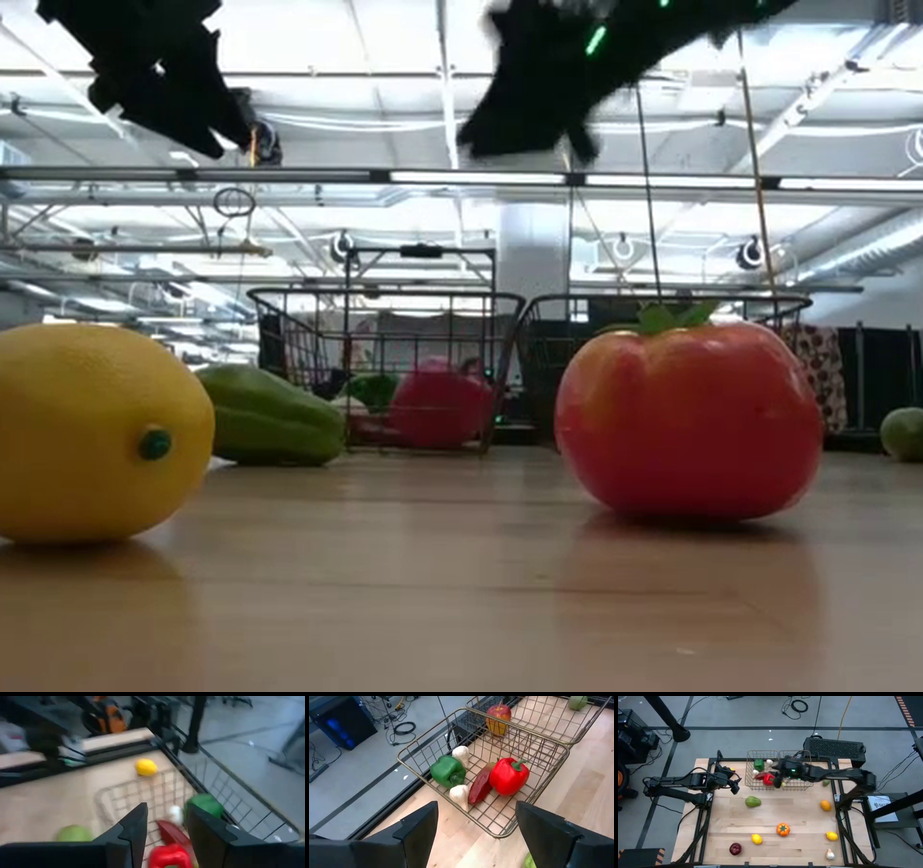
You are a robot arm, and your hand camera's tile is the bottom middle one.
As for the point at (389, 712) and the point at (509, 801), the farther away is the point at (389, 712).
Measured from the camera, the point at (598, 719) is 19 in away.
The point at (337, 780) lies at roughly 67 in from the camera.
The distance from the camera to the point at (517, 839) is 12 in.
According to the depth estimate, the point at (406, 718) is 88 in from the camera.
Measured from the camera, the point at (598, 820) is 12 in away.
